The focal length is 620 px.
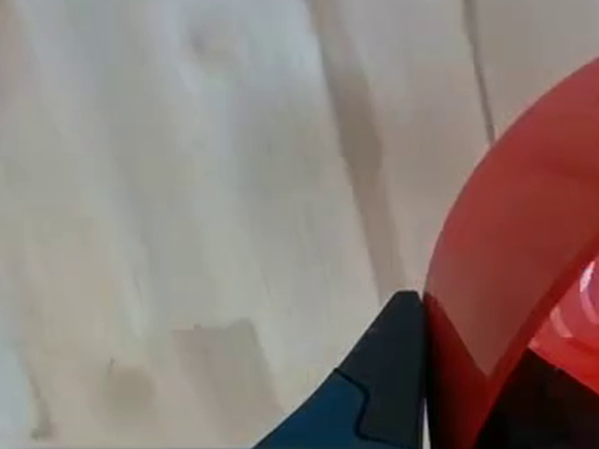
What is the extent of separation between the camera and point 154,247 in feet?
0.69

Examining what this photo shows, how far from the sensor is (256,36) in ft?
0.61

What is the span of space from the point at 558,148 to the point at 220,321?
15.2 centimetres

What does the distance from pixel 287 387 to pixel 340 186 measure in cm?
7.4

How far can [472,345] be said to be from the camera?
7.5 centimetres

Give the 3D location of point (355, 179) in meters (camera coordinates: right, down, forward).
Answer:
(0.018, -0.014, 0.190)

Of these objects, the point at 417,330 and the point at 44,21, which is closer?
the point at 417,330

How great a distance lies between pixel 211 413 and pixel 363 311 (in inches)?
2.70

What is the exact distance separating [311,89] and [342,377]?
0.13m

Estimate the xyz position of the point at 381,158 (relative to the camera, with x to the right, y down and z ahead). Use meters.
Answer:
(0.025, -0.020, 0.187)

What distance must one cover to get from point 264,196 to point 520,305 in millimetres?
136

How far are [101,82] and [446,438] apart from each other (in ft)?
0.53

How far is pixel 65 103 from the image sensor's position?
0.667 ft

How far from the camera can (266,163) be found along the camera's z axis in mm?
195

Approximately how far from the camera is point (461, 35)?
172 mm

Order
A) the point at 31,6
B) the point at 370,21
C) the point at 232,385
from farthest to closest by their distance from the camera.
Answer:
the point at 232,385 > the point at 31,6 > the point at 370,21

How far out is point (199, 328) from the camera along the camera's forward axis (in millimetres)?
216

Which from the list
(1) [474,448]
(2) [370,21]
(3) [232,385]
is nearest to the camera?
(1) [474,448]

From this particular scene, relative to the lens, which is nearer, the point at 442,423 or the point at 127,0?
the point at 442,423

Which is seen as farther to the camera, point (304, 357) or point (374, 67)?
point (304, 357)

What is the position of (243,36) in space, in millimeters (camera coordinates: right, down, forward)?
(-16, -55, 186)

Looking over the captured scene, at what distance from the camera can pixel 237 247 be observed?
0.20m

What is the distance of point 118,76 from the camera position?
7.76 inches
